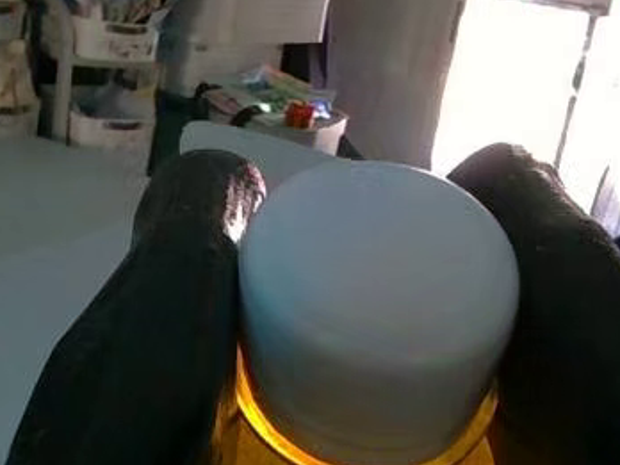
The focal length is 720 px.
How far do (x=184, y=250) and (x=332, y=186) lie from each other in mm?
18

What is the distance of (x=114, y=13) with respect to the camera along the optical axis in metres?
1.422

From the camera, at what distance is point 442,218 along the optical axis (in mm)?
71

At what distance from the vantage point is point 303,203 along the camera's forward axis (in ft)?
0.242

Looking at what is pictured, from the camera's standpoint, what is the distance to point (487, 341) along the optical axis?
0.066m

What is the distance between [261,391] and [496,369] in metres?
0.023

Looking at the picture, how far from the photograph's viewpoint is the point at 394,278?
0.067 metres

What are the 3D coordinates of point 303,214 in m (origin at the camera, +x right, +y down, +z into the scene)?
(-0.001, -0.002, 0.072)

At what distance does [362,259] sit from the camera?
0.223 feet

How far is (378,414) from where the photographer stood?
69 millimetres

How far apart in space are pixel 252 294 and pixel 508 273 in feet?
0.080

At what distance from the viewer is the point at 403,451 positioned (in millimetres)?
72

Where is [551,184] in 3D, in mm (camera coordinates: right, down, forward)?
(27, -5, 80)

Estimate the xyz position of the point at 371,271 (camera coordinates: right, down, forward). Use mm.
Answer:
(6, 3, 67)

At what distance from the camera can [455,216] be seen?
72mm
